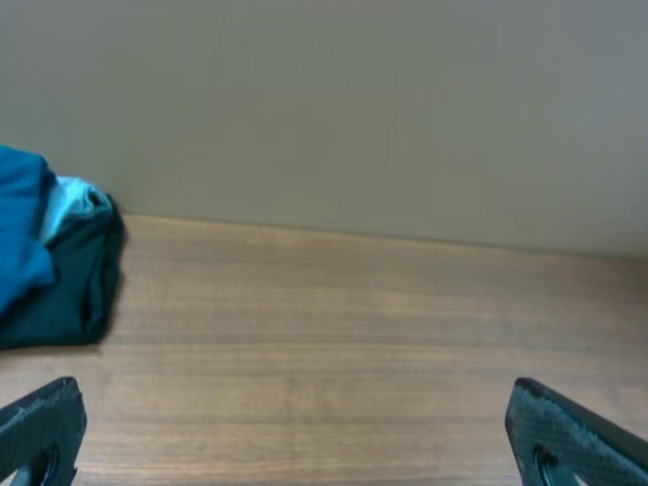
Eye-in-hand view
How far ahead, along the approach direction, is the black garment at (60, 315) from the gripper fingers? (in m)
0.256
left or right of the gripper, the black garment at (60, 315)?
left
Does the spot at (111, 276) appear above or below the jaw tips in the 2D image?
above
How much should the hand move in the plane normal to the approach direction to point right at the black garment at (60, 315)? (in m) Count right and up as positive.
[-0.217, -0.160]
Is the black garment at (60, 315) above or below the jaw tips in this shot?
above
